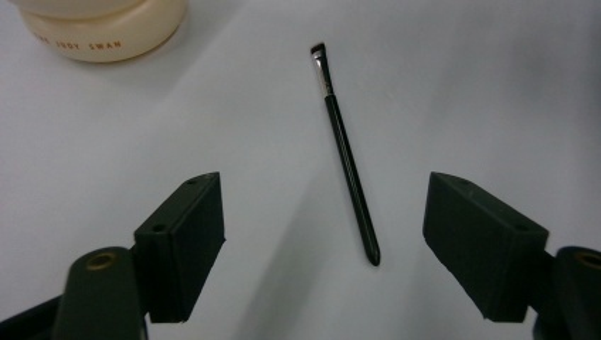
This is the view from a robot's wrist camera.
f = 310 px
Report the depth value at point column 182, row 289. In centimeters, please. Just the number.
6.9
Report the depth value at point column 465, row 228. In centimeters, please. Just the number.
8.2
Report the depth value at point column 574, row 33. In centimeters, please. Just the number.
22.1
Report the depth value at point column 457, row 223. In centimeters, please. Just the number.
8.5
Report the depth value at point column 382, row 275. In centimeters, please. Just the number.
15.3
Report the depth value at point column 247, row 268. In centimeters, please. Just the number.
15.5
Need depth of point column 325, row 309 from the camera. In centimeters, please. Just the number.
14.7
